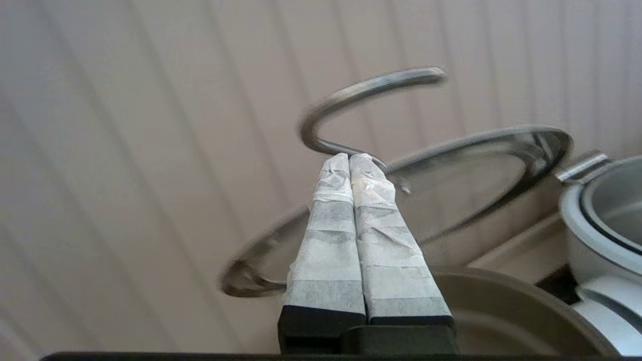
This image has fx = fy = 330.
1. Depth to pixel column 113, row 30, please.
~0.304m
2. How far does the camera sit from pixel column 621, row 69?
~0.584m
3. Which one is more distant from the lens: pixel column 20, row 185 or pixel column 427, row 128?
Pixel column 427, row 128
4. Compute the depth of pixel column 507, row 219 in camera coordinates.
~0.580m
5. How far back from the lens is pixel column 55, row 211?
~0.334m
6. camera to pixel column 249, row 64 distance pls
~0.357m
